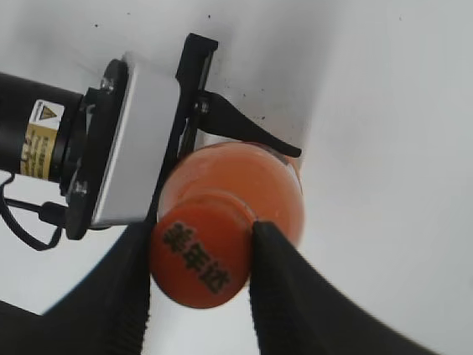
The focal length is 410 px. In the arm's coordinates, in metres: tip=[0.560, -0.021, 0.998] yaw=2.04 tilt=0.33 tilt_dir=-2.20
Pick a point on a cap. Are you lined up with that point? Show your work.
Cap: pixel (200, 259)
Going straight down, the gripper lands at: (202, 253)
Gap right in the image ~ 0.001 m
Gap up in the image ~ 0.003 m
Image right, in the arm's axes = (cos(yaw), sin(yaw)) = (cos(2.04), sin(2.04)) = (-0.452, 0.892)
Image up, in the arm's axes = (-sin(yaw), cos(yaw)) = (-0.892, -0.452)
Move = gap right * image right + gap up * image up = 0.001 * (-0.452, 0.892) + 0.003 * (-0.892, -0.452) = (-0.003, 0.000) m
Target = tip + move = (0.560, -0.021) + (-0.003, 0.000) = (0.557, -0.021) m
Distance to move = sqrt((-0.003)**2 + 0.000**2) = 0.003 m
Lined up (within 0.02 m)? 0.003 < 0.02, so yes
